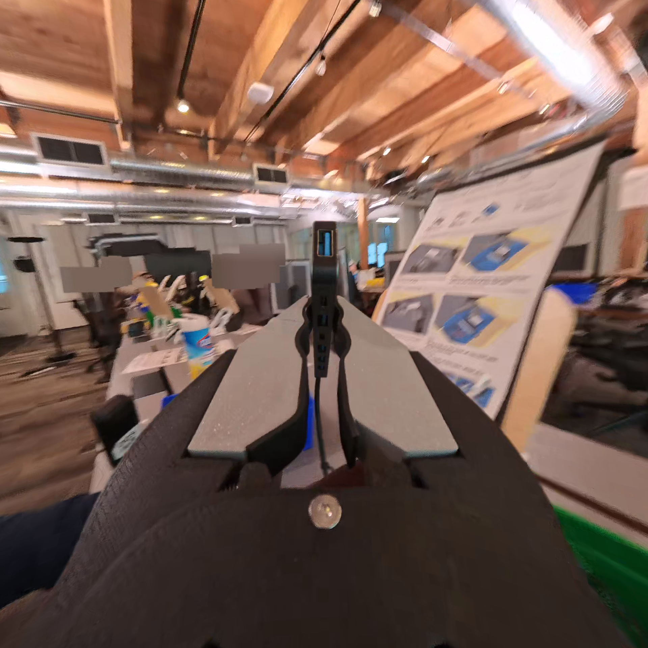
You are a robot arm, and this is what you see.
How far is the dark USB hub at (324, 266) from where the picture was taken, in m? 0.098 m
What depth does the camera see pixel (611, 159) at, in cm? 258.5 cm
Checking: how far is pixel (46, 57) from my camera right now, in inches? 108.5 in
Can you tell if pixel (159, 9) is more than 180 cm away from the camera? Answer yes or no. Yes
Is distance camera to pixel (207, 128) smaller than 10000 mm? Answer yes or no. Yes
